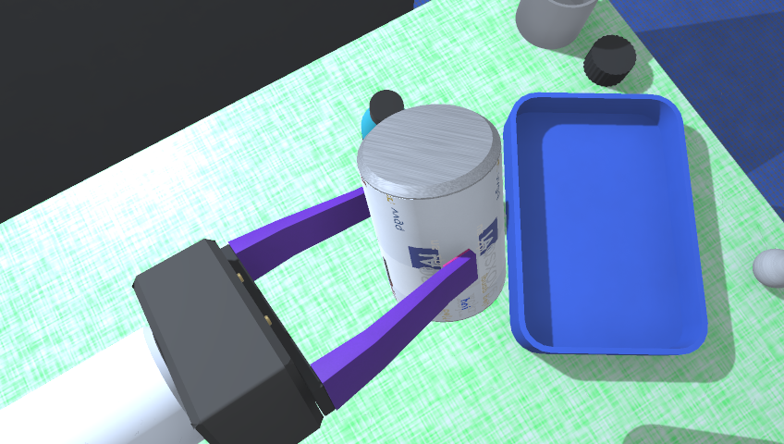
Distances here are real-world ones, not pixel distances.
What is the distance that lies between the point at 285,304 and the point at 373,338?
332 millimetres

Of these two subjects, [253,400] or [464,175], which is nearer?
[253,400]

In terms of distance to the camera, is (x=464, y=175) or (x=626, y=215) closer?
(x=464, y=175)

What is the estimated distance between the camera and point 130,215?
1.959ft

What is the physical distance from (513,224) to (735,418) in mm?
287

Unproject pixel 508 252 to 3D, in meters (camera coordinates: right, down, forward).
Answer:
(0.121, 0.032, 0.587)

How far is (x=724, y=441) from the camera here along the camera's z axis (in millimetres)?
546

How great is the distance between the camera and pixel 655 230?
59.5cm

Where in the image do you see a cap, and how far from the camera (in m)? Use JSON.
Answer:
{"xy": [609, 60], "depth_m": 0.617}

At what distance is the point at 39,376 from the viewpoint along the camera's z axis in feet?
1.82

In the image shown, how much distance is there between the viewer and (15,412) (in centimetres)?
24.2

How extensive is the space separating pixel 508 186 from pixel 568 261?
0.10 metres

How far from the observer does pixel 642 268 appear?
0.58m

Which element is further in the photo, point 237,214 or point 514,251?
point 237,214

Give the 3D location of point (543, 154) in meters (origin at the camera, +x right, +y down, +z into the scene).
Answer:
(0.165, -0.074, 0.615)

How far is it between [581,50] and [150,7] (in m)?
0.64

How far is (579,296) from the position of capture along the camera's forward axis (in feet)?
1.89

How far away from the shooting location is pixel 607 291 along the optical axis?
0.58 metres
